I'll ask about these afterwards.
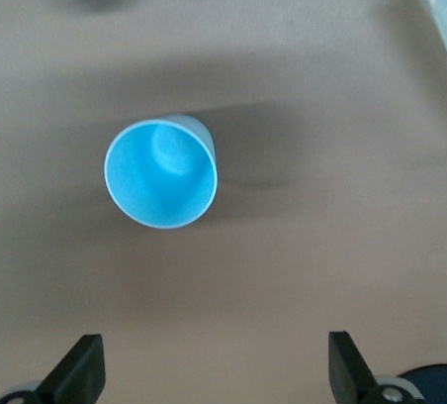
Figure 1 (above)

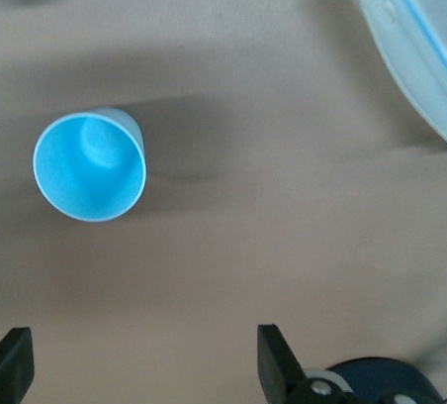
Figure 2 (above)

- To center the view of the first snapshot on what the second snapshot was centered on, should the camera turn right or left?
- right
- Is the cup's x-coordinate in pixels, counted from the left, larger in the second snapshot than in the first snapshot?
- no
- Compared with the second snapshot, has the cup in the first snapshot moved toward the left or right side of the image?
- right
